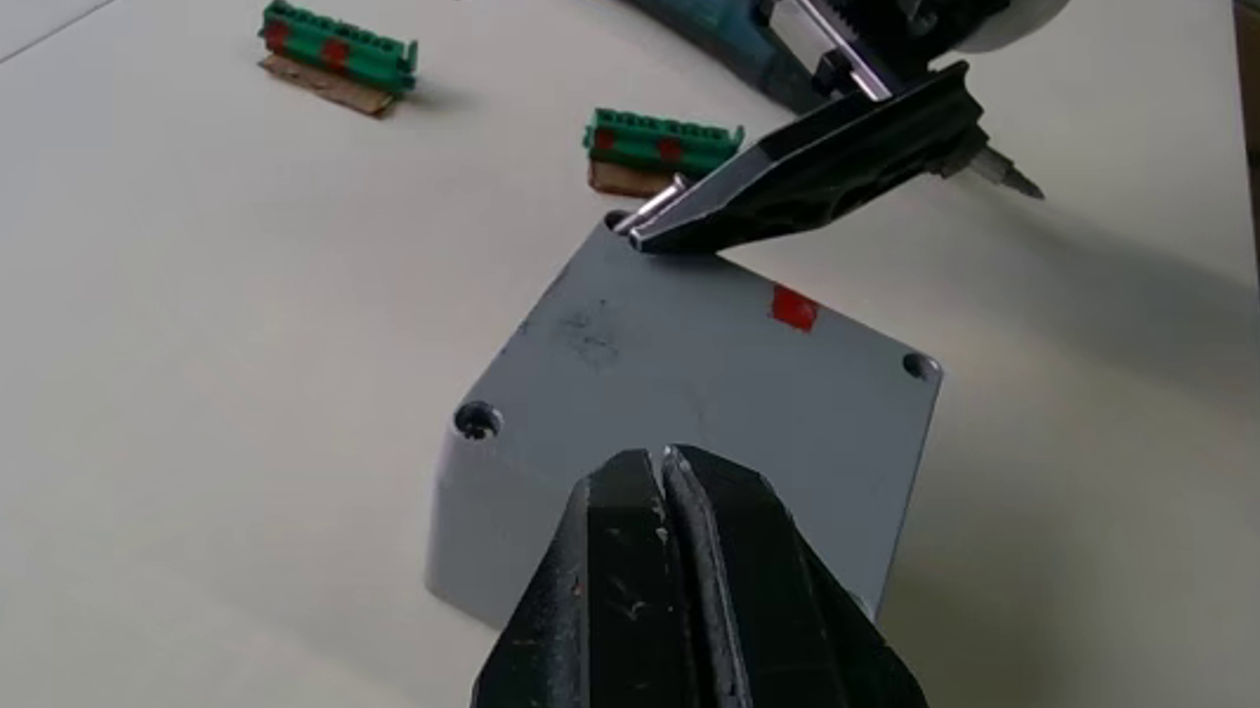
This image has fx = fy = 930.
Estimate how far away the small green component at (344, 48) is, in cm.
28.3
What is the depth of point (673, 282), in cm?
18.3
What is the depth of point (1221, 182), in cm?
37.2
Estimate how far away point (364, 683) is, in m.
0.183
